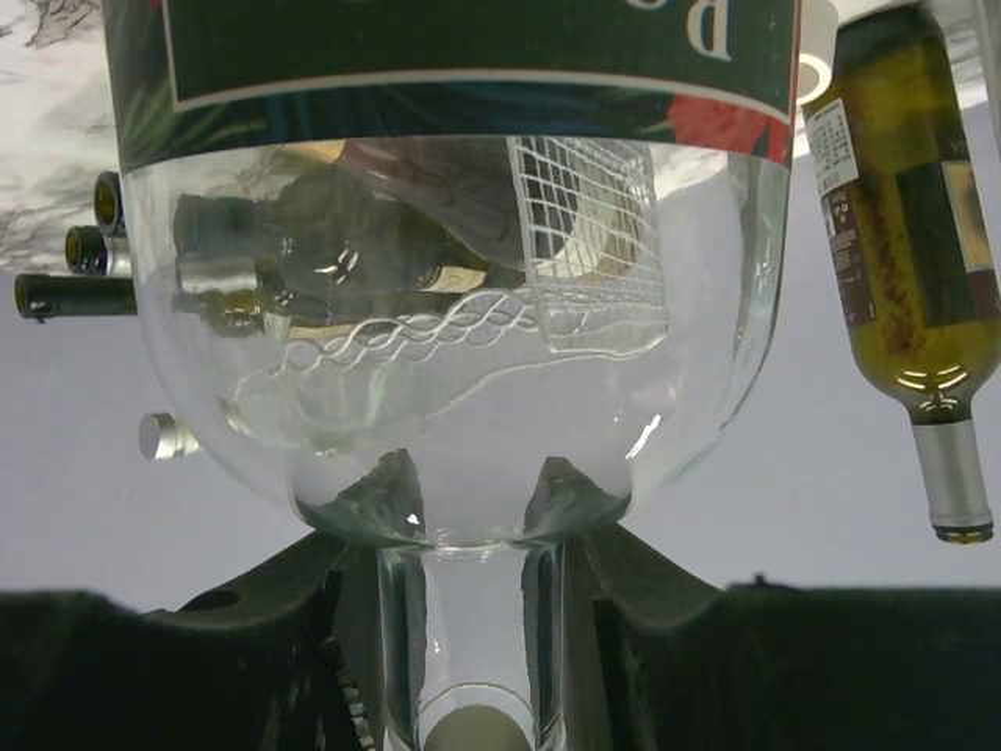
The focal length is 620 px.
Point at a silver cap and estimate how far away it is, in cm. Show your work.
Pixel: (947, 446)
Opposite edges: (943, 425), (966, 543)
Size in pixels = sqrt((966 - 943)**2 + (543 - 425)**2) = 120 px
Physical size ~ 6.8 cm
Depth = focal length * physical size / size in pixels = 620 * 6.8 / 120 = 35.1 cm
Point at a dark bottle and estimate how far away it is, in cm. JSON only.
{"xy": [43, 298], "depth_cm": 39.1}
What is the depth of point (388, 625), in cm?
10.3
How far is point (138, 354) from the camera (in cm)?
59.5
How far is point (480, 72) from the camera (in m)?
0.061
